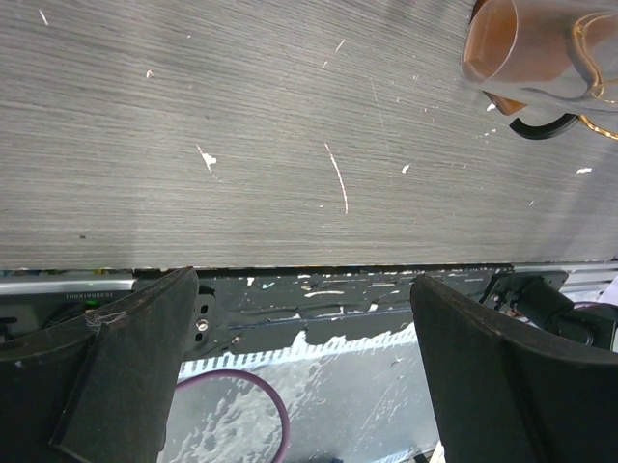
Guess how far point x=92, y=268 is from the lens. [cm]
28.8

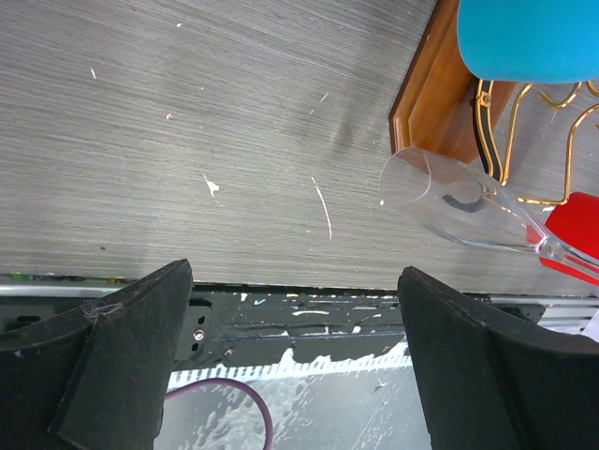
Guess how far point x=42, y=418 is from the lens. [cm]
6.5

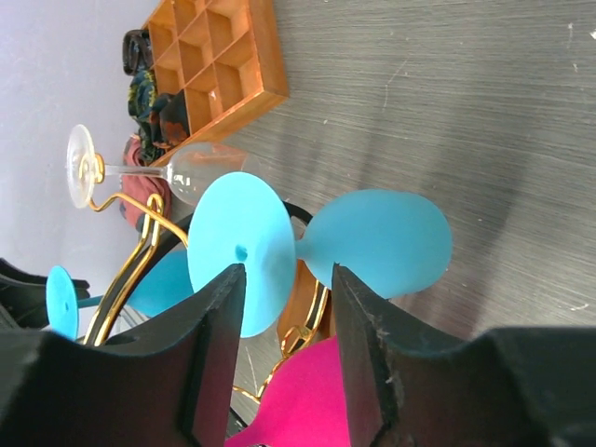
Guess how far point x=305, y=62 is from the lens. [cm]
46.9

